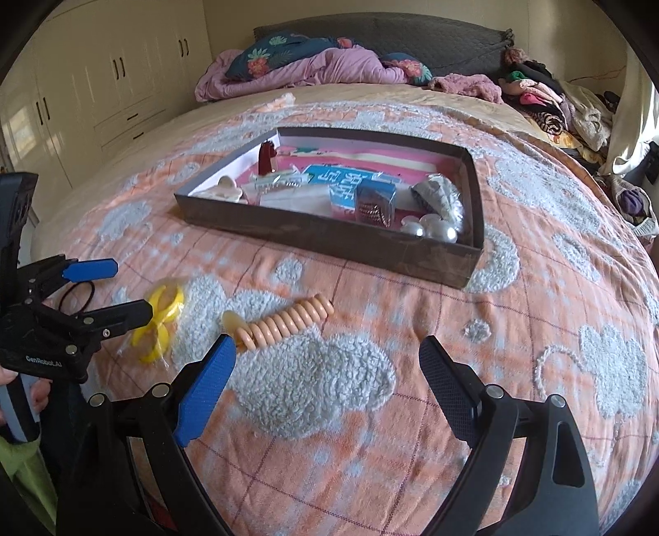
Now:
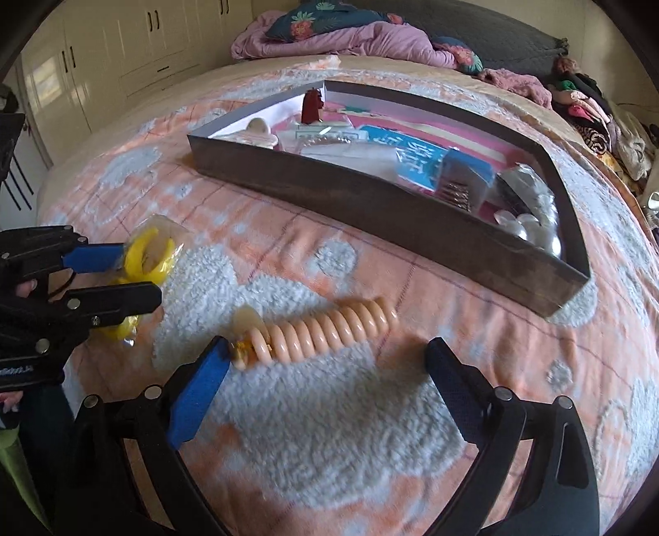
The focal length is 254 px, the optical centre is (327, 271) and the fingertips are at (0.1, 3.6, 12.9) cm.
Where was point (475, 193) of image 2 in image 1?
[386, 208]
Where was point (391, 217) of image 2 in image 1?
[323, 238]
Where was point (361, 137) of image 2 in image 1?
[304, 180]
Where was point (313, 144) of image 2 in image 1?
[268, 191]
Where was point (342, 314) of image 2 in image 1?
[294, 309]
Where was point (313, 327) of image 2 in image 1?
[277, 319]
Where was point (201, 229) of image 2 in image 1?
[196, 265]
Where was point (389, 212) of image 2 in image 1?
[320, 235]
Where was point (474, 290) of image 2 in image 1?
[392, 277]
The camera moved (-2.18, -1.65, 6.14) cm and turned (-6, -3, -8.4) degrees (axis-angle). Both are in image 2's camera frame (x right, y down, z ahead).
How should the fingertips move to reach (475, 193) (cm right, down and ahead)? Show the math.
Match in image 1: (386, 208)
Lens distortion: too large to triangulate
Depth by eye: about 12.0 cm
Right of the camera: about 8.3 cm
Down from the camera: about -4.4 cm
From the fingertips = (right, down, depth) - fingertips = (8.3, -4.4, 12.0) - (0.1, 3.6, 12.9) = (8.2, -8.0, -0.9) cm
Between the fingers? no
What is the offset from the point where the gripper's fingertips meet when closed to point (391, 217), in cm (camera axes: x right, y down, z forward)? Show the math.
Match in image 1: (323, 238)
Lens distortion: small
With the camera's turn undone = (323, 238) rotated by (6, 3, 8.4) degrees = (343, 211)
Shift in x = 343 - 391 = -48 px
Pixels from centre = 343 - 327 = 16 px
Depth = (focal length * move right - pixels from centre * move ahead) / shift = (254 * (-2.18) - 16 * 6.14) / (-48) = (-553.72 - 98.24) / (-48) = -651.96 / (-48) = 13.6 cm
Right of the camera: about 3.6 cm
Down from the camera: about -3.0 cm
From the fingertips = (right, down, depth) - fingertips = (3.6, -3.0, 13.6) - (0.1, 3.6, 12.9) = (3.5, -6.6, 0.7) cm
Between the fingers? no
